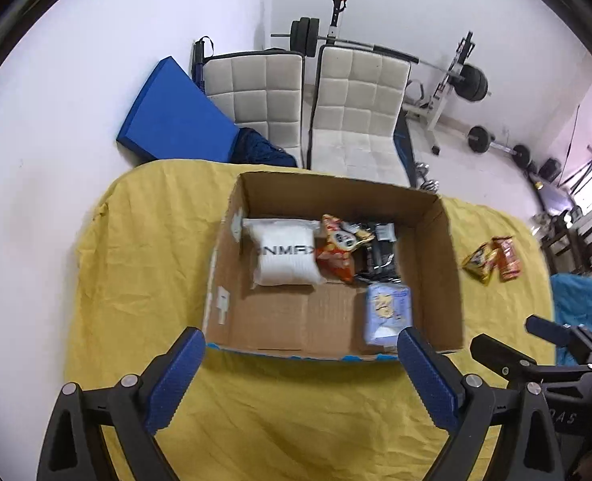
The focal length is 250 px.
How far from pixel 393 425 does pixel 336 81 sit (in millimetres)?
1104

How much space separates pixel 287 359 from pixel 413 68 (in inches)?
87.60

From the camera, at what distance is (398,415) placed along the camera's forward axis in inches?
11.33

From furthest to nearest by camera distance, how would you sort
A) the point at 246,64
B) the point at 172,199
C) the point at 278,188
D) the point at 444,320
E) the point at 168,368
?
1. the point at 246,64
2. the point at 172,199
3. the point at 278,188
4. the point at 444,320
5. the point at 168,368

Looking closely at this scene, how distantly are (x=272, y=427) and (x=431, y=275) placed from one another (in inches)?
13.52

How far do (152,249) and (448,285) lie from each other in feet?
1.60

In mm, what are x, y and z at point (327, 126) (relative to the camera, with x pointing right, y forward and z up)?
(141, 1035, 522)

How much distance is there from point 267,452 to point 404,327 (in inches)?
10.96

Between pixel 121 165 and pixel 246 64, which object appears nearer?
pixel 121 165

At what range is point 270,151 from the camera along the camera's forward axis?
2.872ft

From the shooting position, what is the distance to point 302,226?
0.37 meters

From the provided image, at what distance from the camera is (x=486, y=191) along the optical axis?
5.168 ft

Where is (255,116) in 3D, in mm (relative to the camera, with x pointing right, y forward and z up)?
(-154, 853, 481)

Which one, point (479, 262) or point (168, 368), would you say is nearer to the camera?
point (168, 368)

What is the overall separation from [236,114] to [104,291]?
76.9 centimetres

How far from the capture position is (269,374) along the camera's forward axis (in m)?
0.31

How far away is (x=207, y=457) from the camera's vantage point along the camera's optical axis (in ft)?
0.78

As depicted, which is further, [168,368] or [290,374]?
[290,374]

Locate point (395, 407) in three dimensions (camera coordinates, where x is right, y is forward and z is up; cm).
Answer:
(15.6, 29.5, -25.7)

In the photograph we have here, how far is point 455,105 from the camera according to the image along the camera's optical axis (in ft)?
5.68

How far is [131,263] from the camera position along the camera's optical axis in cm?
36.4

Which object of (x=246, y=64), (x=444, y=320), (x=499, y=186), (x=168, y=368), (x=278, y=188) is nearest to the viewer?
(x=168, y=368)

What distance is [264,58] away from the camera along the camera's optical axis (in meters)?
0.67
